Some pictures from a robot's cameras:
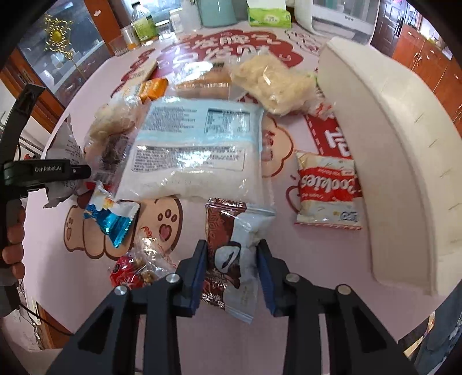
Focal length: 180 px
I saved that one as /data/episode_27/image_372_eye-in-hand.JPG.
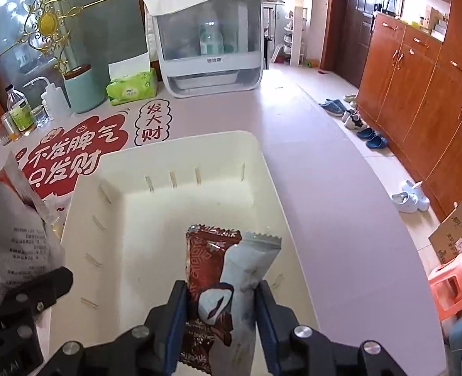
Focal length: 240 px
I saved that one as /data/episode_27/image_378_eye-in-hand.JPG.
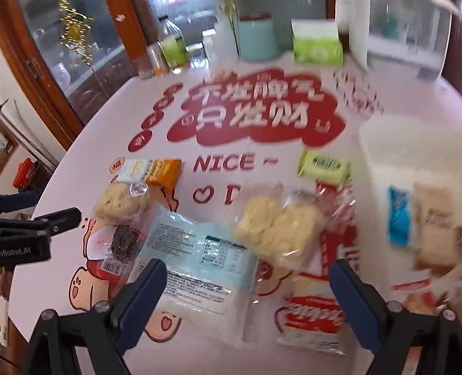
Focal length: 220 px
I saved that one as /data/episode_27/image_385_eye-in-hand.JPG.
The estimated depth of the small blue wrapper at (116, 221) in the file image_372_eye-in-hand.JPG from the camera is 14.8 cm.
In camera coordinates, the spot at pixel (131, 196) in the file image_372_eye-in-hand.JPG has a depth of 14.8 cm.
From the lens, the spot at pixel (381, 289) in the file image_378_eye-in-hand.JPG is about 24.8 cm away.
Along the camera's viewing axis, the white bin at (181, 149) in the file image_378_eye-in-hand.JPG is 31.3 cm out.
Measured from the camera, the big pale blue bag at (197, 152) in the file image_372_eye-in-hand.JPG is 14.8 cm away.
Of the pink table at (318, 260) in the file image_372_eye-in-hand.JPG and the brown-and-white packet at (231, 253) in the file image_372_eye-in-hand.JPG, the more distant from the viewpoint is the pink table.
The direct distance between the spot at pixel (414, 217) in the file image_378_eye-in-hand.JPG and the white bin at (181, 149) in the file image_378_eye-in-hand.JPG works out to 154.6 cm.
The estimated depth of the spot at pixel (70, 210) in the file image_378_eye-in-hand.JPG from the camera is 23.2 cm.
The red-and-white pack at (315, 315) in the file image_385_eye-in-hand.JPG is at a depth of 16.3 cm.
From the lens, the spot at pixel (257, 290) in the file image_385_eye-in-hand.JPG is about 20.4 cm away.
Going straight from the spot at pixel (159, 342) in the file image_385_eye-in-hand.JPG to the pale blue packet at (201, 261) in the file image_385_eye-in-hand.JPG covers 11.0 cm.
